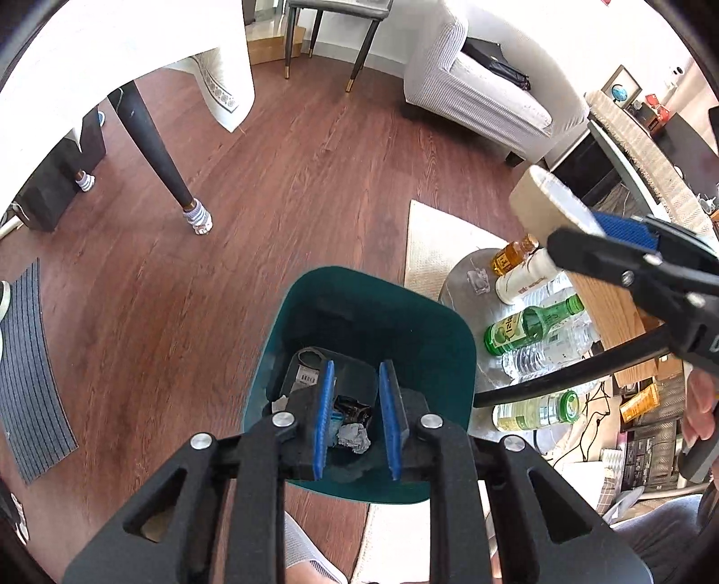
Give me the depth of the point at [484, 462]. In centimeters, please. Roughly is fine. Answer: 7 cm
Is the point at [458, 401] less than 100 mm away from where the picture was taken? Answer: No
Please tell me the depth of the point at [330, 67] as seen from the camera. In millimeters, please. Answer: 1084 mm
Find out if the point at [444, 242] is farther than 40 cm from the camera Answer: Yes
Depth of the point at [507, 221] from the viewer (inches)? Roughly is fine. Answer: 35 in
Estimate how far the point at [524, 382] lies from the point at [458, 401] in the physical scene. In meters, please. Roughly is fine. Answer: 0.13 m
